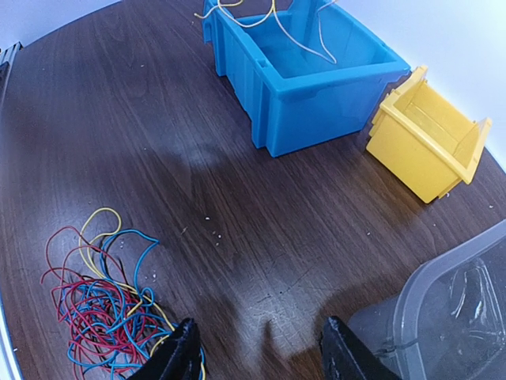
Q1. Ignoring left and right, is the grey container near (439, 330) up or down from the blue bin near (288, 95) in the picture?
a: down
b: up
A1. a

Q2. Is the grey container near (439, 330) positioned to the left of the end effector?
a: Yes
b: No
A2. b

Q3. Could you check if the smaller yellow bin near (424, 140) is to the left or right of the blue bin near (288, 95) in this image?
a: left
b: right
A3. b

